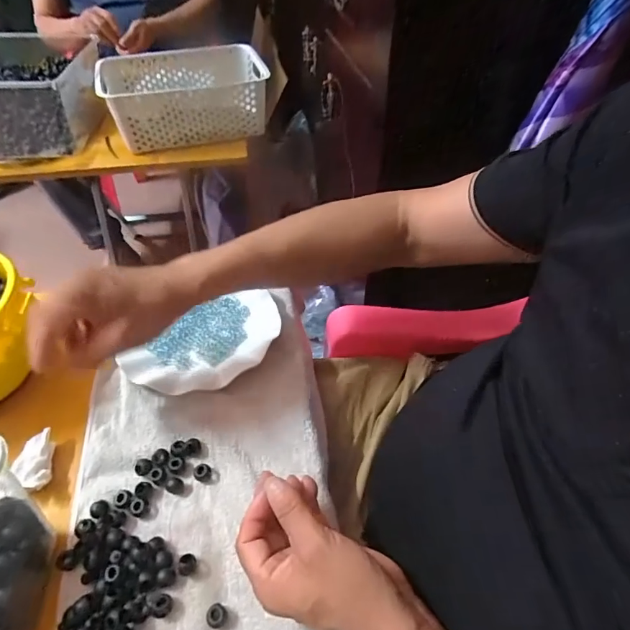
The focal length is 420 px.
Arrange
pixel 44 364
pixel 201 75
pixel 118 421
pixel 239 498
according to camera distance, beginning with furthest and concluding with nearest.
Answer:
pixel 201 75 > pixel 118 421 > pixel 239 498 > pixel 44 364

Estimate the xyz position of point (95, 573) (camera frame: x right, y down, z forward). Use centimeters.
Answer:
(-17.5, 20.5, 33.3)

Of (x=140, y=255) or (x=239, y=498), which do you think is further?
(x=140, y=255)

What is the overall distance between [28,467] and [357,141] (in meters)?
0.828

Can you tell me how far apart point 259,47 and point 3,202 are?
114.9 centimetres

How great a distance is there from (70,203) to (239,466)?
92.0 cm

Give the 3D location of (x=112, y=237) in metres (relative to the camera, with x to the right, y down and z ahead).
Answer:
(-0.549, -0.210, 1.137)

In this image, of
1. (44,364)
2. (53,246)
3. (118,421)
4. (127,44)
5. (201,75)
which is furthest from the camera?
(53,246)

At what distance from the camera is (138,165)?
2.726 feet

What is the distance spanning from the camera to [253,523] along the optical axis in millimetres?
321

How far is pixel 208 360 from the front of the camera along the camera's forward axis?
473mm

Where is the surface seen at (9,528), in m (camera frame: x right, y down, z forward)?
(-0.225, 0.157, 0.308)

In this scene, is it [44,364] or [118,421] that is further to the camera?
[118,421]

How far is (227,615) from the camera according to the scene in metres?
0.320

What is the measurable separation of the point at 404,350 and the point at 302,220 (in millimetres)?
221

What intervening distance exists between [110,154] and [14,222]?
122.5 centimetres

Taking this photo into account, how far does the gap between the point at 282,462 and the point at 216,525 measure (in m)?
0.077

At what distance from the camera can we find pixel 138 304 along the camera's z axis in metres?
0.339

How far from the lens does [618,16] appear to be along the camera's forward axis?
44.8 cm

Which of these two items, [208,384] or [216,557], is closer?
[216,557]

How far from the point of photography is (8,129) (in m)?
0.851

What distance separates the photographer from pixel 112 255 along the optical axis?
3.823ft

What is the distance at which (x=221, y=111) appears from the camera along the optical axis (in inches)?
31.08
